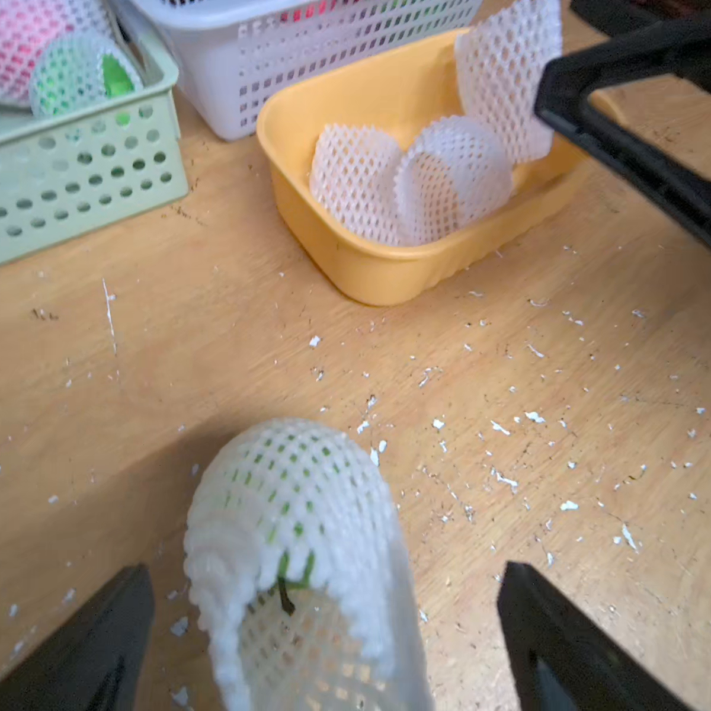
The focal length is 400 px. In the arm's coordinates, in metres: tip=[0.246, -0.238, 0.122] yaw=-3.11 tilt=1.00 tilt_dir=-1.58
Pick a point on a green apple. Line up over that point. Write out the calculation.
Green apple: pixel (297, 567)
Going straight down, the gripper lands at: (313, 590)
Error right in the picture ≈ -0.005 m
Error up in the picture ≈ 0.005 m
Picture right, in the arm's axes = (cos(yaw), sin(yaw)) = (cos(-3.11), sin(-3.11)) = (-1.000, -0.032)
Picture up, in the arm's axes = (-sin(yaw), cos(yaw)) = (0.032, -1.000)
Move = error right × picture right + error up × picture up = -0.005 × (-1.000, -0.032) + 0.005 × (0.032, -1.000) = (0.005, -0.005) m
New position = tip + move = (0.246, -0.238) + (0.005, -0.005) = (0.251, -0.243) m
Length of the move = √(0.005² + (-0.005)²) = 0.007 m
Lined up before moving (within 0.02 m)? 0.007 < 0.02, so yes
